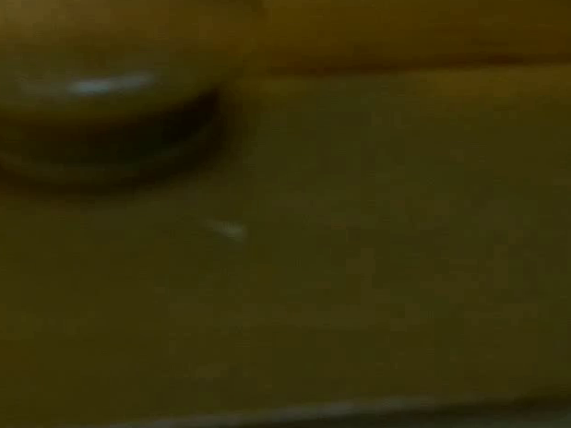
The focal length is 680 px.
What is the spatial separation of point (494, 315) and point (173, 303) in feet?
0.108

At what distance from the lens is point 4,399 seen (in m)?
0.059

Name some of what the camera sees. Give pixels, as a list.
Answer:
- round knob (84, 28)

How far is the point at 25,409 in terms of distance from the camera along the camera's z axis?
0.058m

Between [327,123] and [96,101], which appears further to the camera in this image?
[327,123]

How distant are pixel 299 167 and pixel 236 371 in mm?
32

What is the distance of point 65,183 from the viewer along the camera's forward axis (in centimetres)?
8.2

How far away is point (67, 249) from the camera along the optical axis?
7.4cm

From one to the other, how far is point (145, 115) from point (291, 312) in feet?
0.095

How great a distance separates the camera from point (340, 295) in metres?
0.072

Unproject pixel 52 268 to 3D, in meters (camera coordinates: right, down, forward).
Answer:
(-0.025, 0.006, 0.071)

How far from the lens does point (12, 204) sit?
3.08 inches

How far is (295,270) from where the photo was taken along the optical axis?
74mm

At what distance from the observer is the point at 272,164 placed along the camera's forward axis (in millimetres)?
87

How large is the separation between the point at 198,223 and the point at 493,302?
3.3 cm

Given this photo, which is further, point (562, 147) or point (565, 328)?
point (562, 147)

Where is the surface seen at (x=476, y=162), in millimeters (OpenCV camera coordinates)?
(24, -7, 91)
